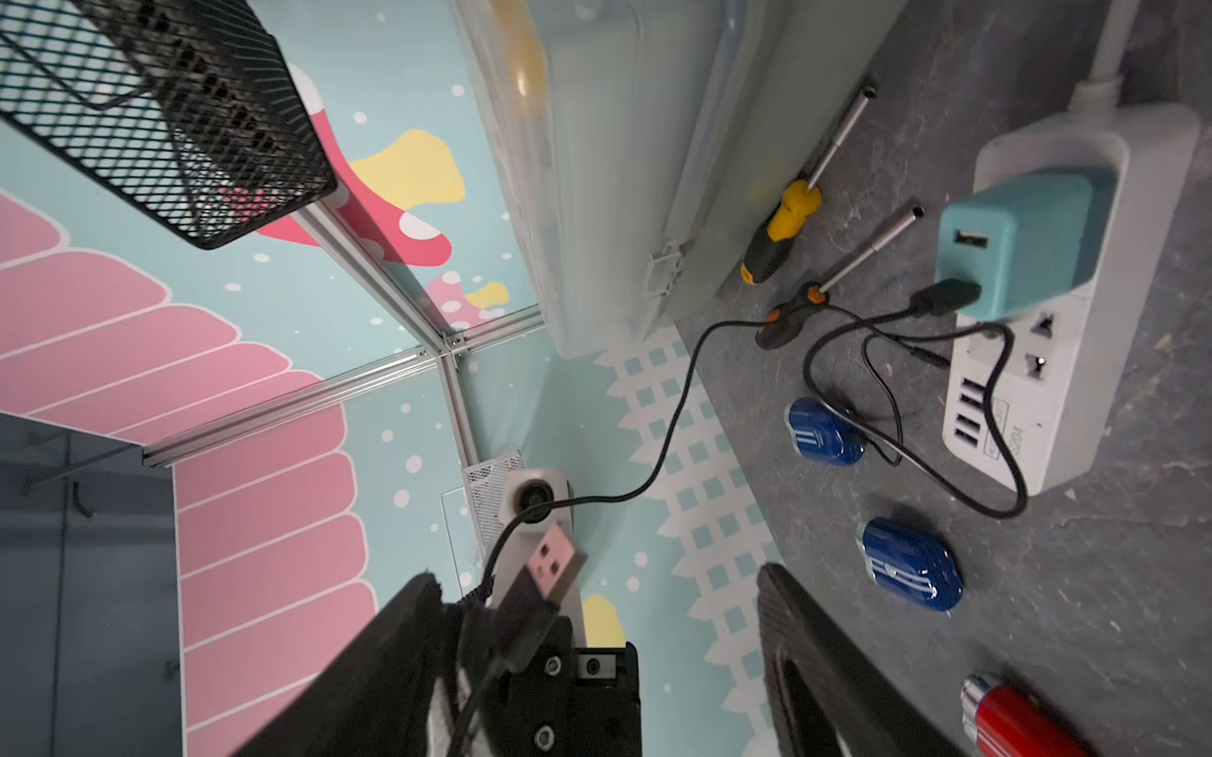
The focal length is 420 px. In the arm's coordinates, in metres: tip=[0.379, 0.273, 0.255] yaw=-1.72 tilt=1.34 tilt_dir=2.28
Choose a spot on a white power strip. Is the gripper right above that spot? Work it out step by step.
White power strip: pixel (1054, 392)
Spot straight below the gripper: (599, 608)
Gap right in the picture ≈ 0.004 m
Gap up in the picture ≈ -0.076 m, ignoring height (the point only appears above the landing spot because of the viewpoint)
Picture right, in the arm's axes = (cos(yaw), sin(yaw)) = (cos(-1.72), sin(-1.72)) = (-0.149, -0.989)
Picture up, in the arm's axes = (-sin(yaw), cos(yaw)) = (0.989, -0.149)
Move = gap right * picture right + gap up * picture up = 0.004 * (-0.149, -0.989) + (-0.076) * (0.989, -0.149) = (-0.076, 0.007) m
Target = tip + move = (0.379, 0.273) + (-0.076, 0.007) = (0.303, 0.280) m
Length of the move = sqrt((-0.076)^2 + 0.007^2) = 0.076 m
Lined up (within 0.02 m)? 0.076 >= 0.02, so no
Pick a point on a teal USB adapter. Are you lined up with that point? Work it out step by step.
Teal USB adapter: pixel (1020, 234)
Spot straight below the gripper: (599, 608)
Gap right in the picture ≈ -0.050 m, ignoring height (the point only appears right of the landing spot because of the viewpoint)
Gap up in the picture ≈ -0.021 m, ignoring height (the point only appears above the landing spot because of the viewpoint)
Picture right, in the arm's axes = (cos(yaw), sin(yaw)) = (cos(-1.72), sin(-1.72)) = (-0.149, -0.989)
Picture up, in the arm's axes = (-sin(yaw), cos(yaw)) = (0.989, -0.149)
Move = gap right * picture right + gap up * picture up = -0.050 * (-0.149, -0.989) + (-0.021) * (0.989, -0.149) = (-0.013, 0.053) m
Target = tip + move = (0.379, 0.273) + (-0.013, 0.053) = (0.366, 0.326) m
Length of the move = sqrt((-0.013)^2 + 0.053^2) = 0.055 m
Lined up (within 0.02 m)? 0.055 >= 0.02, so no
